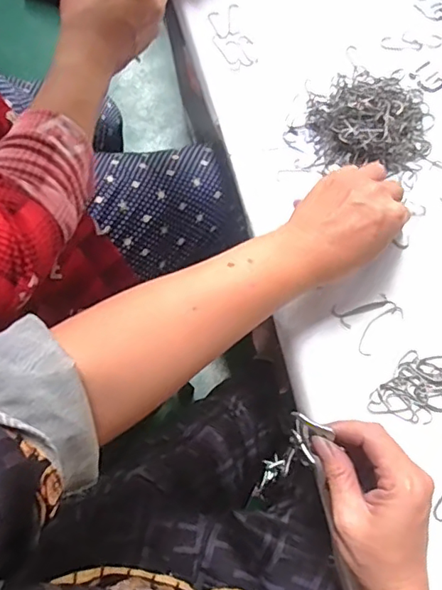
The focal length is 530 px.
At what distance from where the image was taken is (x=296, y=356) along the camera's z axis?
17.16 inches

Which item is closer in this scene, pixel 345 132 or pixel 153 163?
pixel 345 132

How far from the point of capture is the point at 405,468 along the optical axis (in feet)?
1.058

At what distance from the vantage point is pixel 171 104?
1640mm

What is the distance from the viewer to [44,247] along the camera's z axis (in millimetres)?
362

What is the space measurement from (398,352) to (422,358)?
0.019 meters

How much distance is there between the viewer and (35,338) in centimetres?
28.6

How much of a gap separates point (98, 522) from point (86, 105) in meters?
0.358

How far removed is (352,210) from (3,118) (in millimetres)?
292

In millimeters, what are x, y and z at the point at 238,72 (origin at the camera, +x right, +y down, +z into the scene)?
(19, -232, 557)

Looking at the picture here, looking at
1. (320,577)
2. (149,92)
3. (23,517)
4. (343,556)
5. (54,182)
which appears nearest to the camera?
(23,517)

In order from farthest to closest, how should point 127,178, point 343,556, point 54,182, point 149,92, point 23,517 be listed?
point 149,92 → point 127,178 → point 54,182 → point 343,556 → point 23,517

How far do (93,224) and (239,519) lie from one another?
326 millimetres

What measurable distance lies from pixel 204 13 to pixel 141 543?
21.50 inches

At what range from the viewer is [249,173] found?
504 millimetres

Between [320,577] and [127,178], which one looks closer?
[320,577]

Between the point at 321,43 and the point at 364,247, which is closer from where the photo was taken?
the point at 364,247

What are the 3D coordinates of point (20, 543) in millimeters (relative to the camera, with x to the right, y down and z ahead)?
(-95, 118, 253)

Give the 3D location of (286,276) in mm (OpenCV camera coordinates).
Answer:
(45, -13, 362)

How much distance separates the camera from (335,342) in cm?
43.1

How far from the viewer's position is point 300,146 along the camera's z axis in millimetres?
511

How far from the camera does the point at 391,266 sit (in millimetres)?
453

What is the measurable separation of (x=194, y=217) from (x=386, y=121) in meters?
0.238
